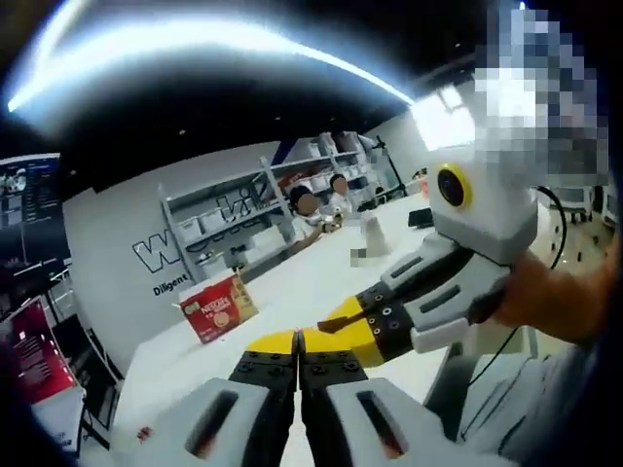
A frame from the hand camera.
larger camera distance pixel (x=361, y=304) or the cup at (x=371, y=233) - The cup at (x=371, y=233)
proximity winner pixel (x=150, y=308) vs pixel (x=197, y=200) - Pixel (x=150, y=308)
further back: pixel (x=328, y=245) or pixel (x=138, y=291) - Pixel (x=138, y=291)
lens-to-pixel (x=236, y=232) distance - 2.98m
measured distance the cup at (x=371, y=233) to pixel (x=361, y=304) - 0.64m
pixel (x=256, y=238) depth - 2.62m
pixel (x=236, y=232) → pixel (x=197, y=200) length - 0.76m
pixel (x=328, y=245) to pixel (x=150, y=308) dist - 2.45m
